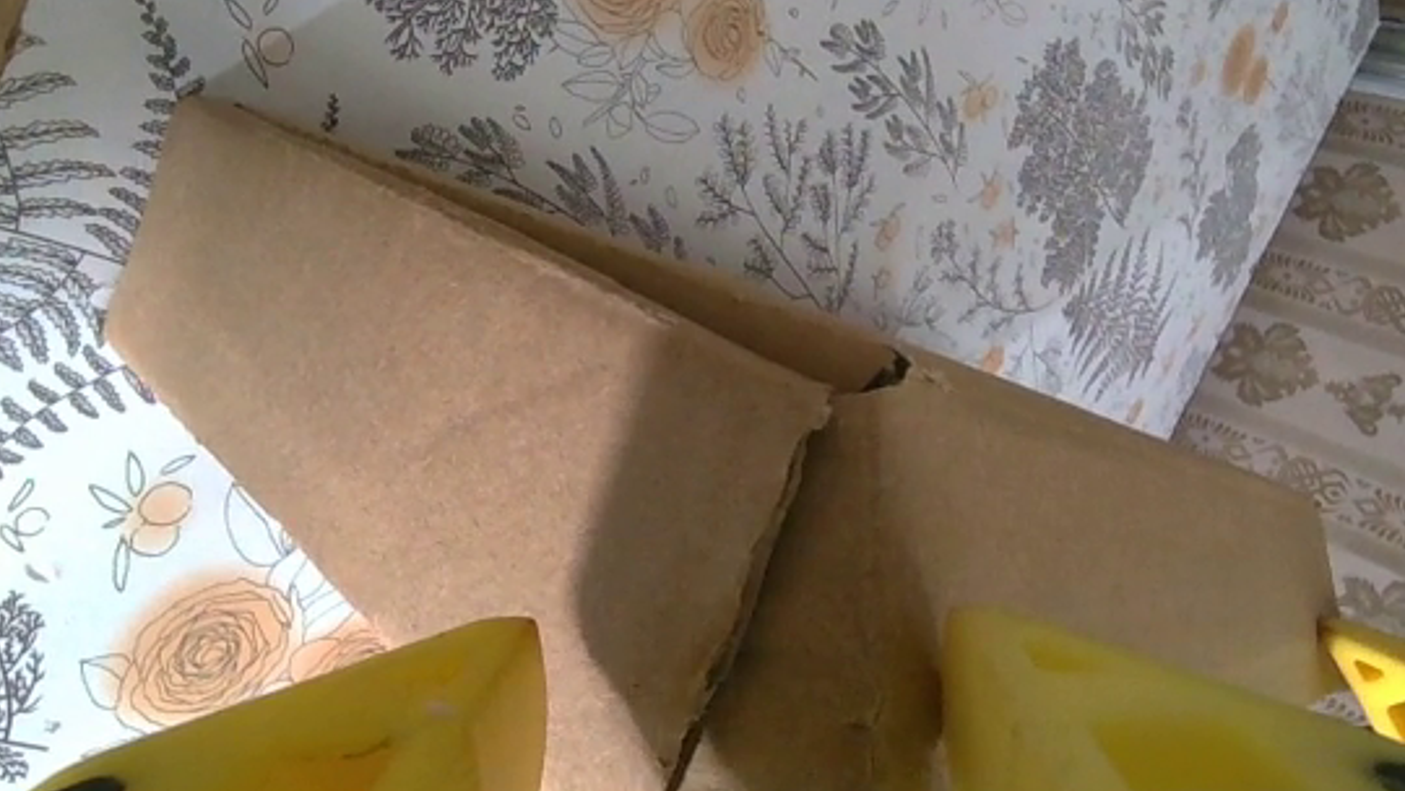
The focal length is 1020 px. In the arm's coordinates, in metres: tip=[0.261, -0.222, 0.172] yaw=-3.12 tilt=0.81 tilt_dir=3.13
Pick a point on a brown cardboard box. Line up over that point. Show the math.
Brown cardboard box: at (500, 412)
Where the gripper would land: (741, 661)
Gap right in the picture: about 0.002 m
Gap up in the picture: about 0.008 m
Picture right, in the arm's axes = (cos(yaw), sin(yaw)) = (cos(-3.12), sin(-3.12)) = (-1.000, -0.022)
Picture up, in the arm's axes = (-sin(yaw), cos(yaw)) = (0.022, -1.000)
Move = gap right * picture right + gap up * picture up = 0.002 * (-1.000, -0.022) + 0.008 * (0.022, -1.000) = (-0.002, -0.008) m
New position = tip + move = (0.261, -0.222) + (-0.002, -0.008) = (0.259, -0.230) m
Length of the move = sqrt((-0.002)^2 + (-0.008)^2) = 0.008 m
Already lined up (within 0.02 m)? 0.008 < 0.02, so yes
